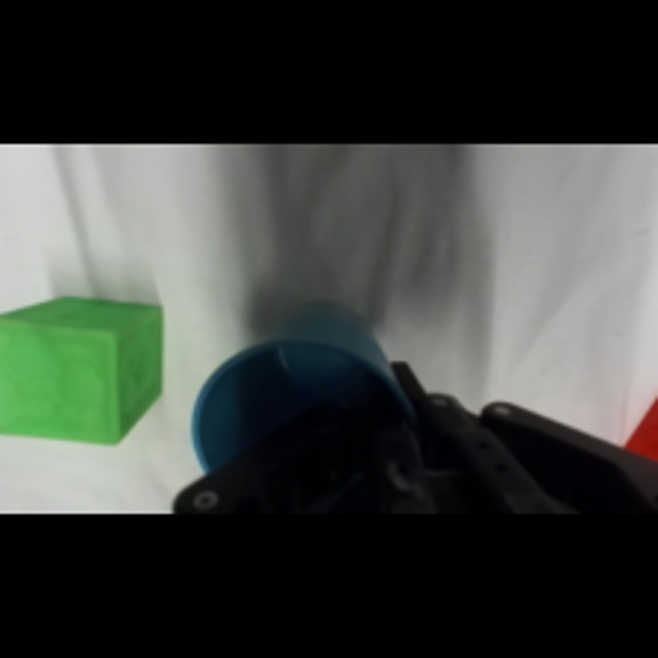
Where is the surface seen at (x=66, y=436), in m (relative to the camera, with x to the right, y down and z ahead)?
(-0.124, 0.048, 0.167)

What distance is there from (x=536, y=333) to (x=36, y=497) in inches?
13.26

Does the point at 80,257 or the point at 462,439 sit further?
the point at 80,257

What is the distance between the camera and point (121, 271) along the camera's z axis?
0.651ft

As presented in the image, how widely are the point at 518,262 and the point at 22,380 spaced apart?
25.7cm

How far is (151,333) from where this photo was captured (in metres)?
0.193

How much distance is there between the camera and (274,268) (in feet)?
0.656

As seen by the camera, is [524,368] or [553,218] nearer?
[553,218]

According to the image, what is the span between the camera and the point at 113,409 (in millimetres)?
166

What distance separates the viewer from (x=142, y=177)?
18.6 centimetres

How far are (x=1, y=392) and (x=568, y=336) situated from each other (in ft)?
0.980

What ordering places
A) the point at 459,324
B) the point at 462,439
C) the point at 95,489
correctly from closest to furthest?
the point at 462,439 → the point at 459,324 → the point at 95,489

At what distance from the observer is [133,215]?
0.627ft

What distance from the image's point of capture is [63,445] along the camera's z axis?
226mm

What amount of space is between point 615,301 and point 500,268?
0.073m

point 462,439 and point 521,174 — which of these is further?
point 521,174

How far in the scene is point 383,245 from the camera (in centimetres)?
19.8

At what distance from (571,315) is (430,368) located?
3.47 inches

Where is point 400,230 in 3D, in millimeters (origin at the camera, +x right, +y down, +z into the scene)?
(39, -57, 196)

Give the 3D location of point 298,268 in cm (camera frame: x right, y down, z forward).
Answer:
(-1.8, -3.7, 20.0)

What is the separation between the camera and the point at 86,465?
0.754ft

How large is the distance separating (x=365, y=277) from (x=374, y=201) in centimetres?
4.1

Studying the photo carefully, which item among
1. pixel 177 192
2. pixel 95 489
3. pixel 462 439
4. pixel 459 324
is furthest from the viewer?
pixel 95 489
